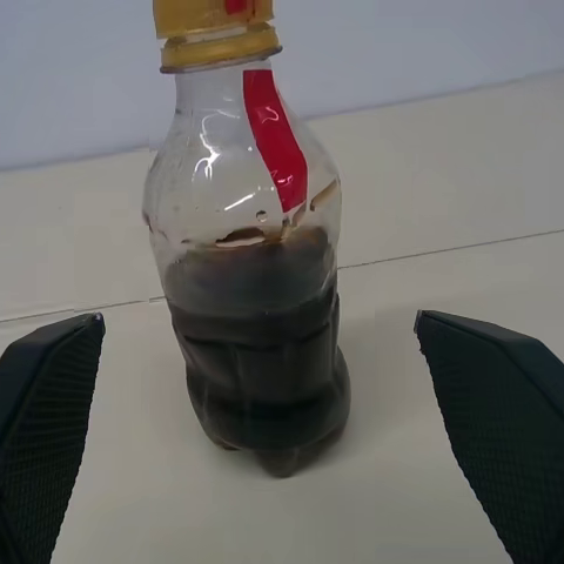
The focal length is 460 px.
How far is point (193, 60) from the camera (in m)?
0.116
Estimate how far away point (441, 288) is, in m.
0.240
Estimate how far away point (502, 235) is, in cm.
27.4
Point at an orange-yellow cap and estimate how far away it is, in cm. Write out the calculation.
Pixel: (236, 28)
Edges: (158, 36), (268, 20)
Span in pixels = √((268 - 158)² + (36 - 20)²) = 111 px
Actual span ≈ 2.8 cm
Depth = focal length · actual span / span in pixels = 460 · 2.8 / 111 = 11.6 cm
